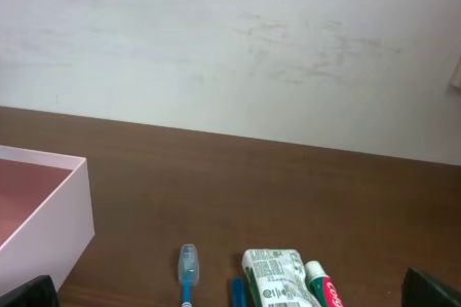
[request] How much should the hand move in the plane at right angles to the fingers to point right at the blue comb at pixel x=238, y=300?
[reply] Right by 1.8 cm, down by 15.1 cm.
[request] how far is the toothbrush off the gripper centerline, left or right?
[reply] Left by 2.6 cm.
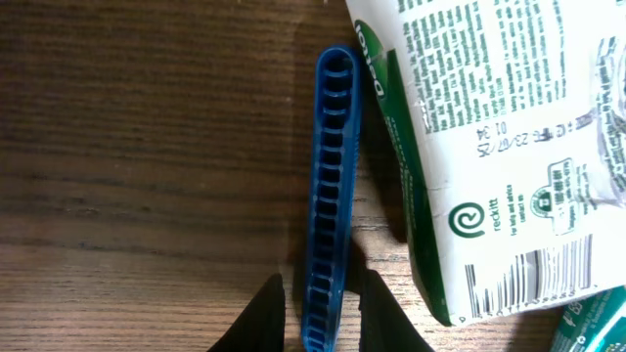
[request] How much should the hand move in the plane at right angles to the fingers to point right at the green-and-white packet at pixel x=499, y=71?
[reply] Right by 3.3 cm, up by 6.5 cm.
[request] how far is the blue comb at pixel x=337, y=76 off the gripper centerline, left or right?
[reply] Right by 0.7 cm.
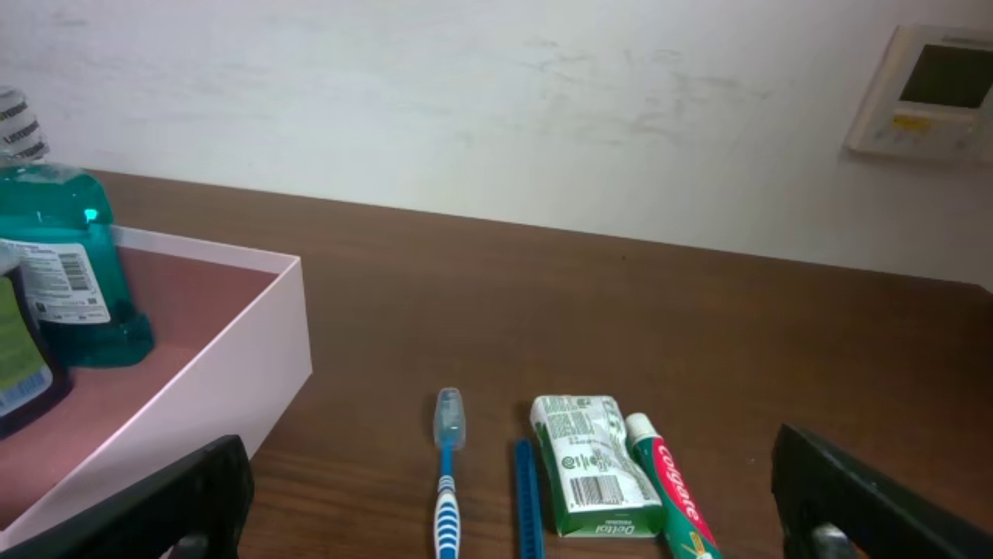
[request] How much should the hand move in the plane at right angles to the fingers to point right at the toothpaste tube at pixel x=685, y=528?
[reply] Right by 9.8 cm, down by 15.1 cm.
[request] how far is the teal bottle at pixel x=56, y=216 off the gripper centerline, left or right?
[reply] Left by 24.3 cm.
